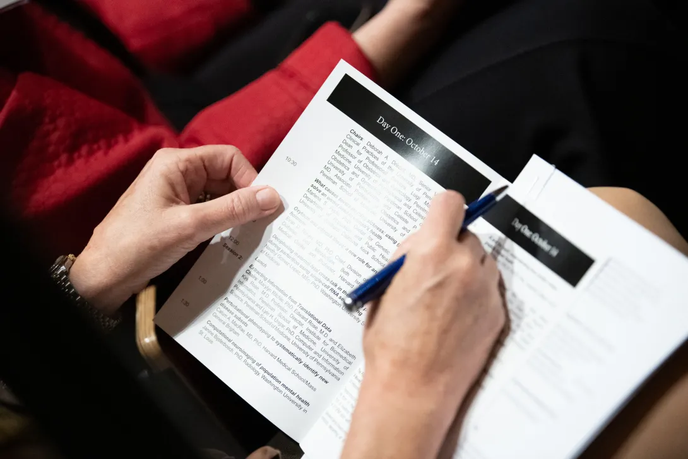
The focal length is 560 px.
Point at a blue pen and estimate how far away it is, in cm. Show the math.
Location: (395, 266)
Edges: (345, 307), (506, 187)
Span in the image = sqrt((506 - 345)**2 + (307 - 187)**2) = 201 px
True span ~ 13.3 cm
Distance from the camera = focal length * true span / span in the image = 560 * 13.3 / 201 = 37.1 cm
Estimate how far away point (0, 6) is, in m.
0.465
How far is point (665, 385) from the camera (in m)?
0.363
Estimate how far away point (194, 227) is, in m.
0.424
